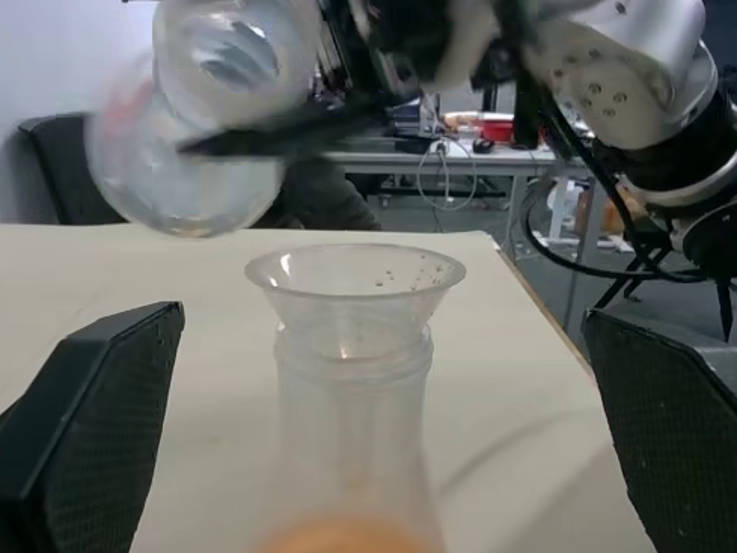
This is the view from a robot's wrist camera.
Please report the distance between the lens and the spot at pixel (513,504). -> Around 28.3 cm.
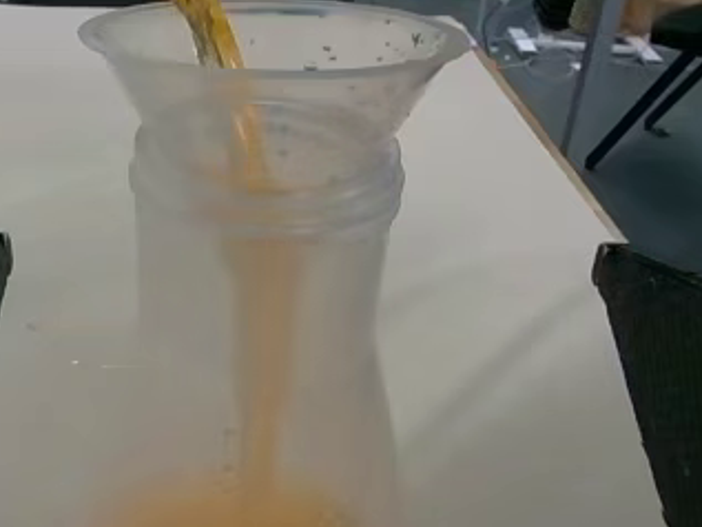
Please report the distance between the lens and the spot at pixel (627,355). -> Around 10.0 cm.
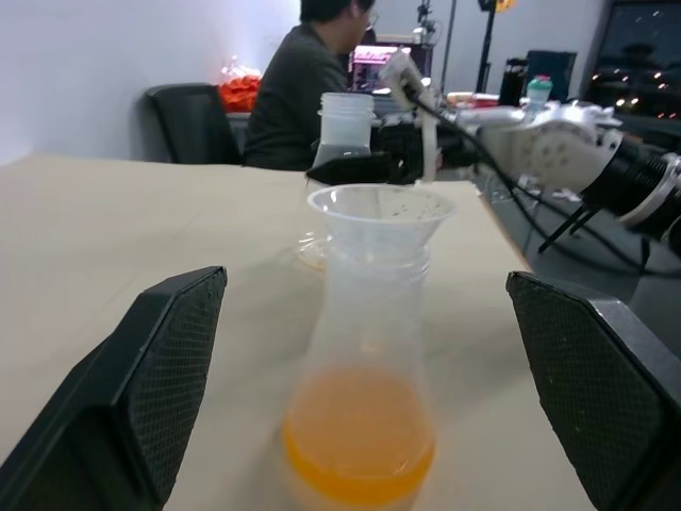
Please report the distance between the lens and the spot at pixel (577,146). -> Around 32.1 cm.
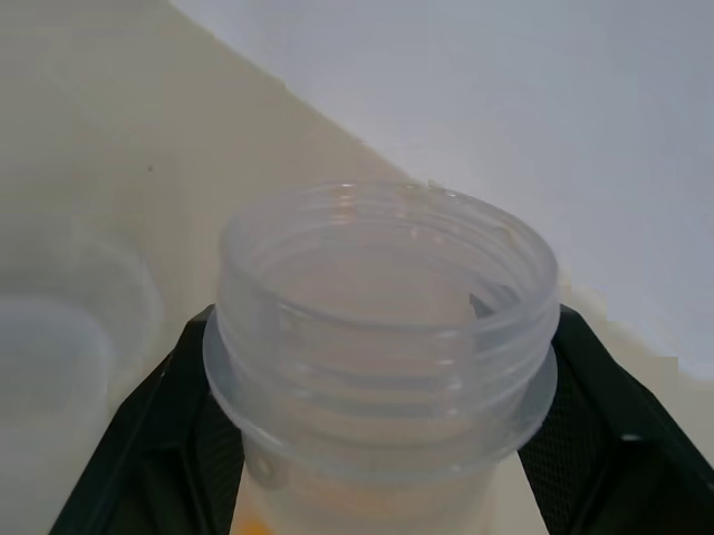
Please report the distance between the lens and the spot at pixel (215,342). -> Around 6.9 cm.
